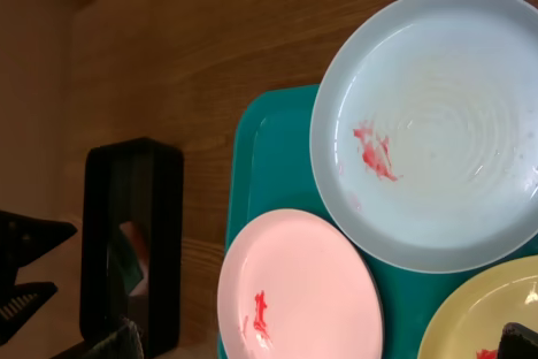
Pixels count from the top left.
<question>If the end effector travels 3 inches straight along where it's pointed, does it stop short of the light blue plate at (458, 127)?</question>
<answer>yes</answer>
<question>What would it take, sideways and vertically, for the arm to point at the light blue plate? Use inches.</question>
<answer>right: 3.7 inches and up: 0.6 inches</answer>
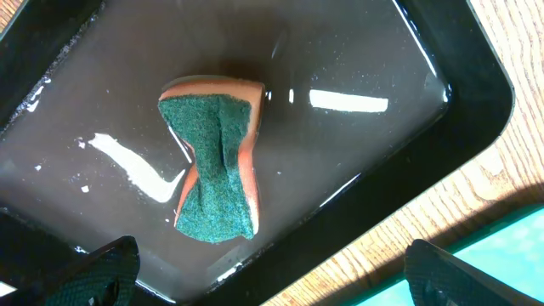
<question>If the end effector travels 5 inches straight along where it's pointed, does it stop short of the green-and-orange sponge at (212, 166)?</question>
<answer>no</answer>
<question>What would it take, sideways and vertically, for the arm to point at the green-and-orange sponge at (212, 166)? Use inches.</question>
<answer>left: 1.2 inches and up: 0.1 inches</answer>
